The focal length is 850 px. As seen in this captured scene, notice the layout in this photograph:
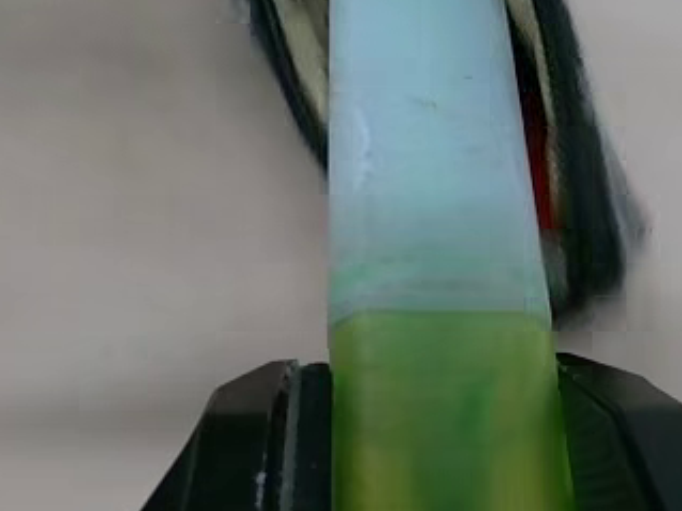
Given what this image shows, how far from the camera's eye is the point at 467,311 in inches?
3.64

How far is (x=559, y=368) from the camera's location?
9.1cm

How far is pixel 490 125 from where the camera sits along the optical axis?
10.9 centimetres

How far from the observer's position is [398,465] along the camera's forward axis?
84 millimetres

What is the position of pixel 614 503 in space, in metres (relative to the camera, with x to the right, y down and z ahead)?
(0.024, 0.022, 0.072)

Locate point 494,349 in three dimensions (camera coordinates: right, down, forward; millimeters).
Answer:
(17, 10, 90)

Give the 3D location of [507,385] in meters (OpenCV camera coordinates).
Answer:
(0.018, 0.014, 0.088)

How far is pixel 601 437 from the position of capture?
77 millimetres

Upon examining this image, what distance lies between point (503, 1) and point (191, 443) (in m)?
0.08

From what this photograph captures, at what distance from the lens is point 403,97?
0.363 feet

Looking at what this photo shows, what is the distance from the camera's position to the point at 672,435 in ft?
0.24

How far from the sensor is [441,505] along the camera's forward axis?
82 mm

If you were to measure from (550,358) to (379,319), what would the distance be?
0.02 meters

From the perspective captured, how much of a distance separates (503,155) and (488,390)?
33 mm

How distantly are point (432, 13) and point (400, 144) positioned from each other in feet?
0.08

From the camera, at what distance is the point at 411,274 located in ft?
0.31
